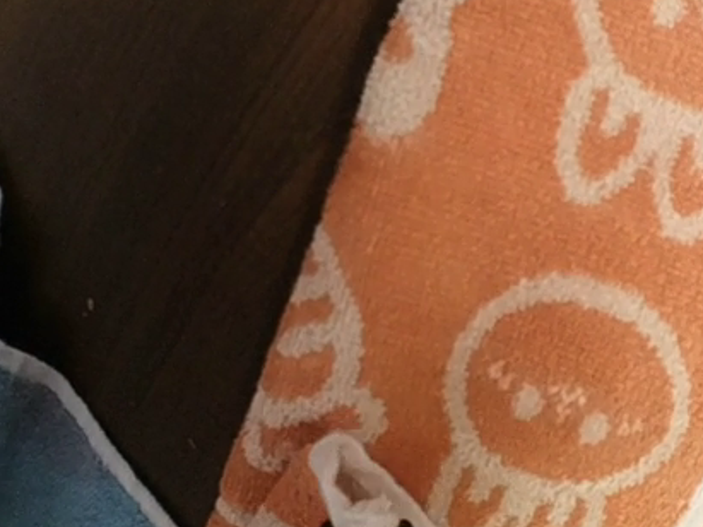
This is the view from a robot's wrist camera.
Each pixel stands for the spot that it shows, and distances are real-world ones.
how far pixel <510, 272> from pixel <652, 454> 1.9 in
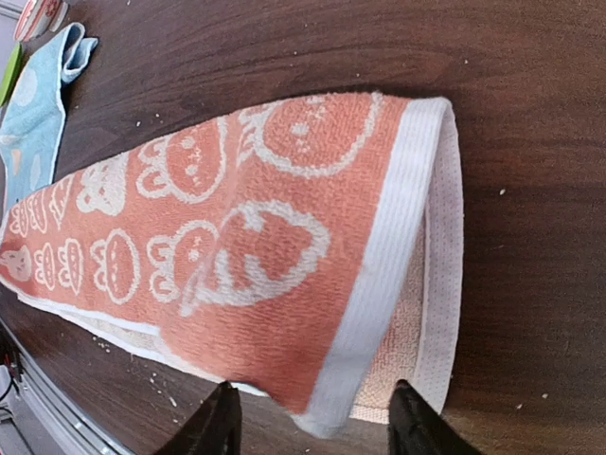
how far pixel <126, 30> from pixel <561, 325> 13.8 in
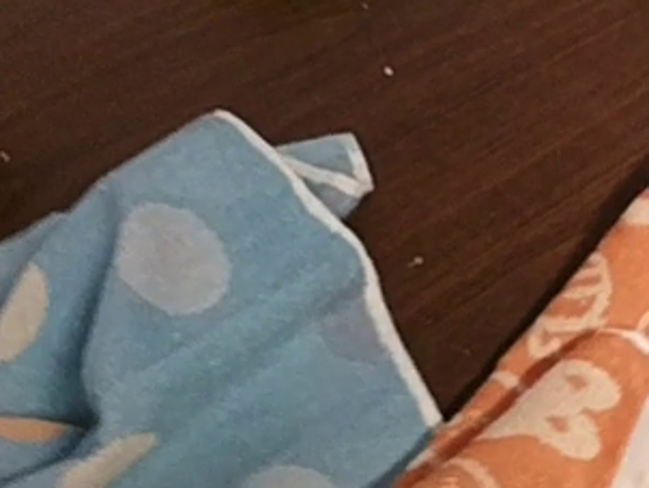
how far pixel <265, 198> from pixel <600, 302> 5.6 in
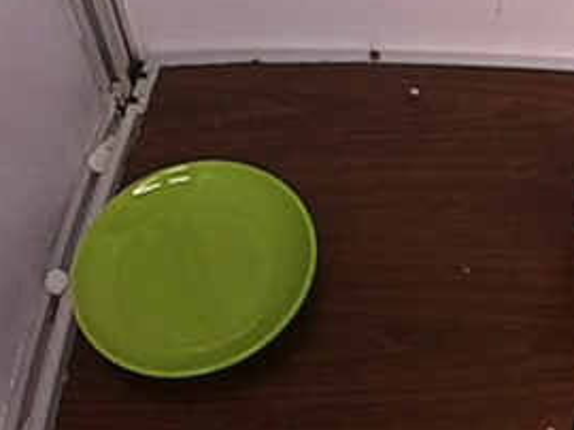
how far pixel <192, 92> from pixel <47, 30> 4.8 in
